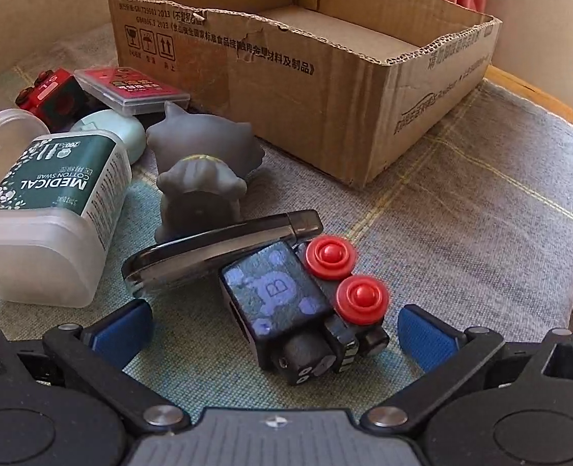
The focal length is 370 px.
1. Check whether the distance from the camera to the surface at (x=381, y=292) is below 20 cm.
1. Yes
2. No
1.
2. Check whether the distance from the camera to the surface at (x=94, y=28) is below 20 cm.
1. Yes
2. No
2.
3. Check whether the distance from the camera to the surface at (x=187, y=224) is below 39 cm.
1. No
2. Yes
2.
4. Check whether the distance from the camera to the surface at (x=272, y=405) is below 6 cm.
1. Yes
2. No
2.
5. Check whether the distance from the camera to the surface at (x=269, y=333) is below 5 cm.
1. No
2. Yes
1.
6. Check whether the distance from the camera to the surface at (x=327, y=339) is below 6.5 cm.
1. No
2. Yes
1.
